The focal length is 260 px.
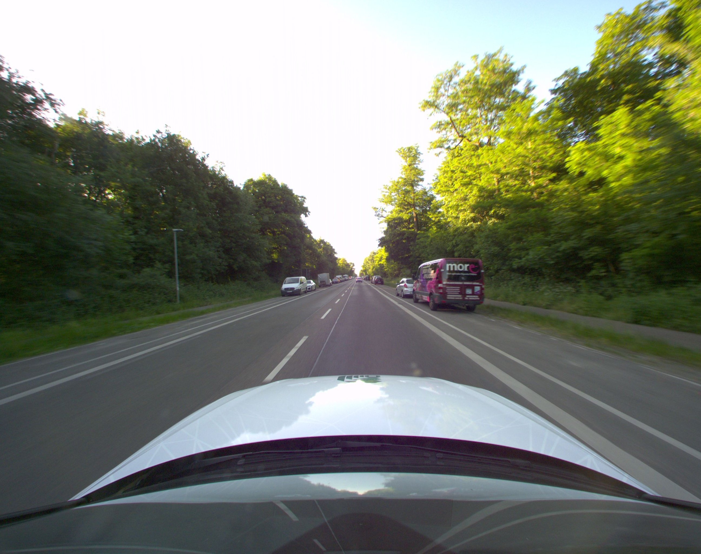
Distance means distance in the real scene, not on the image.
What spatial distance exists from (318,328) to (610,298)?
37.7 feet

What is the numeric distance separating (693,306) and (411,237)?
1491 inches

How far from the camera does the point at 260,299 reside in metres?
21.7

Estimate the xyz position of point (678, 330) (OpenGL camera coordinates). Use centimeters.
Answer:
(881, -148, -715)

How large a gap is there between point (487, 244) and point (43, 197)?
2155cm

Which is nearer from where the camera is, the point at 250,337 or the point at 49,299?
the point at 250,337

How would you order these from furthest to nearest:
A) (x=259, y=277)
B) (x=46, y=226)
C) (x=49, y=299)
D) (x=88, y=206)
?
(x=259, y=277) → (x=88, y=206) → (x=49, y=299) → (x=46, y=226)

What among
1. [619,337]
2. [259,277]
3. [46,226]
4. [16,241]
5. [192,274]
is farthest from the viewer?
[259,277]

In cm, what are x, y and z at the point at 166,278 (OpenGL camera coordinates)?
(-1351, -19, -1874)

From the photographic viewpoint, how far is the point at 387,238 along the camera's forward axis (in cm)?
4551

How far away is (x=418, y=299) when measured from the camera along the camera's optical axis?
1547cm

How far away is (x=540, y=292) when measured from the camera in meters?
14.1

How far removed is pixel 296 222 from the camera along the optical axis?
139ft

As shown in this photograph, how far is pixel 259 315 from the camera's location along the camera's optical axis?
11436mm

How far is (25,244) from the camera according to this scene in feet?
30.2

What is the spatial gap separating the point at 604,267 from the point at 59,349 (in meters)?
18.9

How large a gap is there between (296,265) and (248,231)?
79.1 ft

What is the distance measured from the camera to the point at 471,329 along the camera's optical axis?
760 cm

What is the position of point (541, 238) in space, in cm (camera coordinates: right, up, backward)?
(917, 180, -1292)

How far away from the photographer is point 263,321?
9654 mm

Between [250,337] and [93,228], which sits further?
[93,228]

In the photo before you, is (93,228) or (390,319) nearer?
(390,319)

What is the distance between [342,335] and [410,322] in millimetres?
2684
